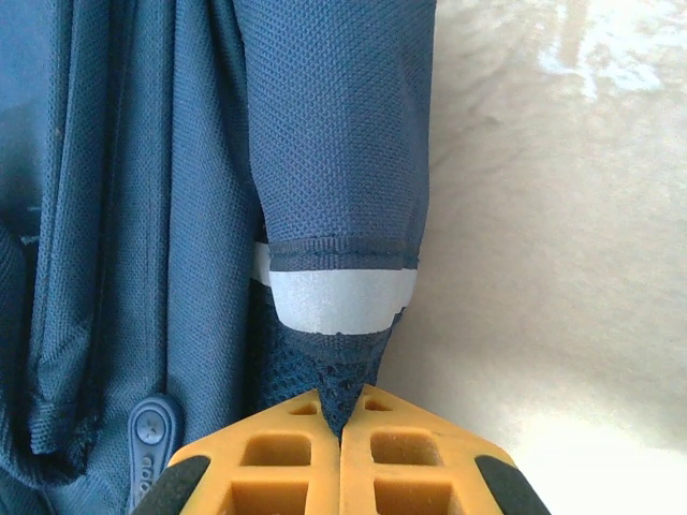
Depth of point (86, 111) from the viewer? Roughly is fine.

10 cm

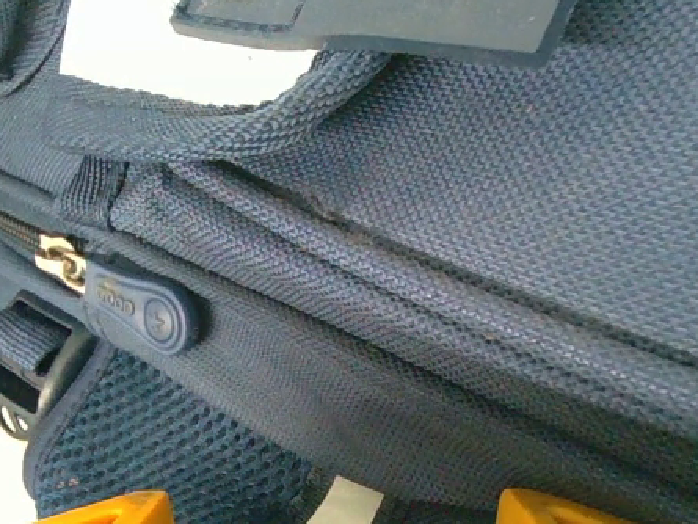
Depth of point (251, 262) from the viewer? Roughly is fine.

9 cm

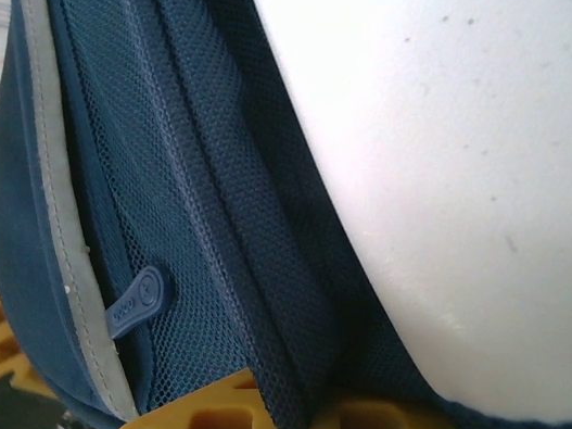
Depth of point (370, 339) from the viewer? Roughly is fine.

8 cm

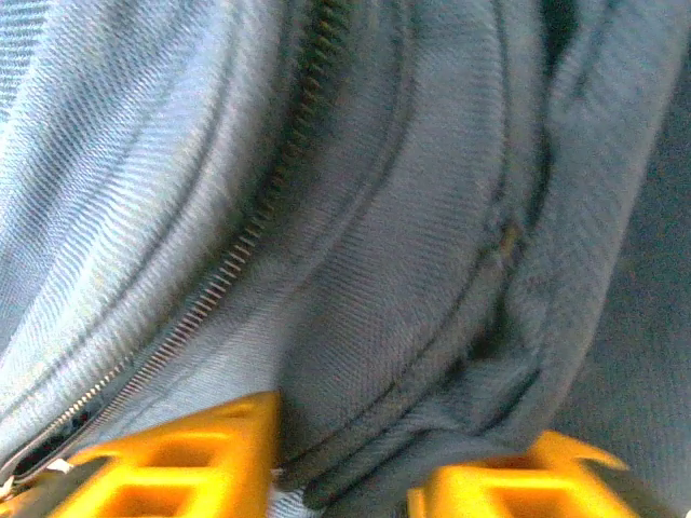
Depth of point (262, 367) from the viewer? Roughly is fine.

8 cm

